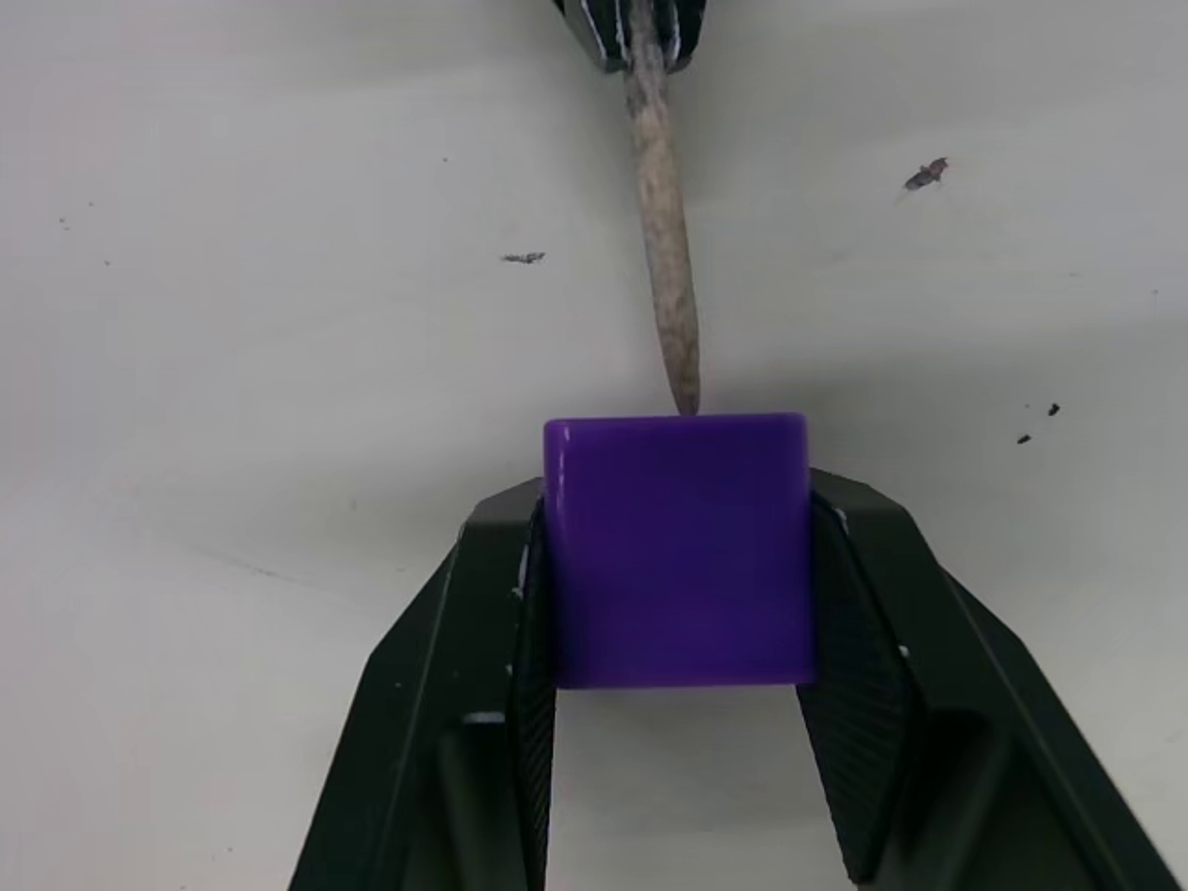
1. How wide does the purple block measure?
2.7 centimetres.
